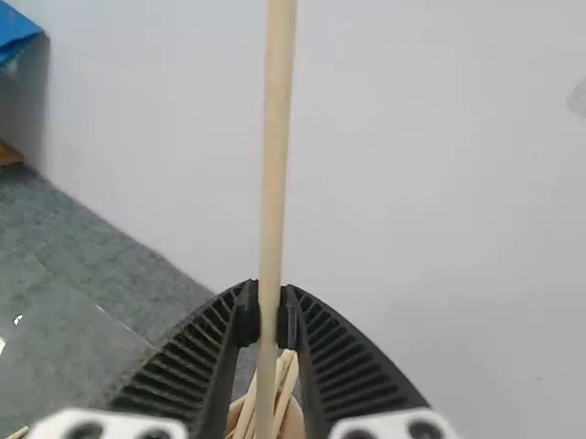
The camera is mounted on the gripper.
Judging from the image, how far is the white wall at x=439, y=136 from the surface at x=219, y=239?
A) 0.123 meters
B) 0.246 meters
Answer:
B
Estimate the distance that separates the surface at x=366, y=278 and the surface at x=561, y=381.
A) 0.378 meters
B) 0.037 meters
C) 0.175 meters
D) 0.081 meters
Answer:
C
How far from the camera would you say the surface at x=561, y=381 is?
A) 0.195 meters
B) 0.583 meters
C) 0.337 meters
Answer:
C
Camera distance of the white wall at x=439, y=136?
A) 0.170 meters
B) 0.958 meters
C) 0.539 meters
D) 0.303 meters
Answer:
D
